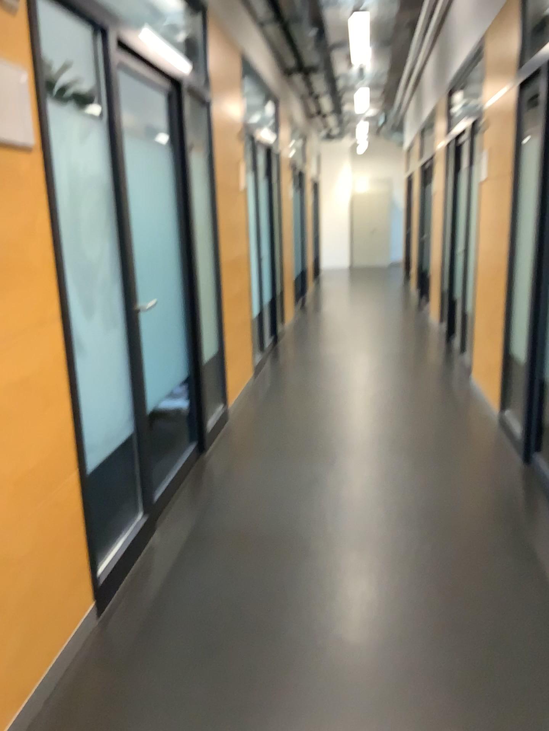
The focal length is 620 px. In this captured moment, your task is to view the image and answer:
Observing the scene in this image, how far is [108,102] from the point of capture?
2.33 metres

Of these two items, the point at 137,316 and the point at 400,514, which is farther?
the point at 400,514

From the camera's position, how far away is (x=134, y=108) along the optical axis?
155 inches

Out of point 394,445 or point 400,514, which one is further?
point 394,445

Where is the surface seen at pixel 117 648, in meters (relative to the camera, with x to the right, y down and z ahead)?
(-0.52, 0.94, 2.03)

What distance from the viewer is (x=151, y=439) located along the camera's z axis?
12.7ft

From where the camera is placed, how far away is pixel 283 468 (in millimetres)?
3398

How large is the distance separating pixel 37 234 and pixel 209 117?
93.7 inches

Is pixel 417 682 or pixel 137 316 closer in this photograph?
pixel 417 682

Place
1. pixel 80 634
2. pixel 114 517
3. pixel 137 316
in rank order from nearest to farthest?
pixel 80 634 < pixel 137 316 < pixel 114 517

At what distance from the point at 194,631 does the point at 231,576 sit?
0.33 metres

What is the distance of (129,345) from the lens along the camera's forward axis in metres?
2.52

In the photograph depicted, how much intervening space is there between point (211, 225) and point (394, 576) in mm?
2515

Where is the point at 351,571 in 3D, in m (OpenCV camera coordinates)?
(0.30, 0.82, 2.42)

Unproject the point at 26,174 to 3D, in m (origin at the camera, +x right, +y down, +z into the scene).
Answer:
(-0.69, -0.53, 1.71)

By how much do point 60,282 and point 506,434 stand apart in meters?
2.78

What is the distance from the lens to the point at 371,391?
4758 mm

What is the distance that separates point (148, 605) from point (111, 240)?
1.39 m

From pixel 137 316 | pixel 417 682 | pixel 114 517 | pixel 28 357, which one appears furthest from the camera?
pixel 114 517

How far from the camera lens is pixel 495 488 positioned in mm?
3088

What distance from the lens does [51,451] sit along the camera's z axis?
1.86m

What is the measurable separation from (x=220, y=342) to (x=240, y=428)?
592 millimetres

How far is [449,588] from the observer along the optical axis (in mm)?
2297
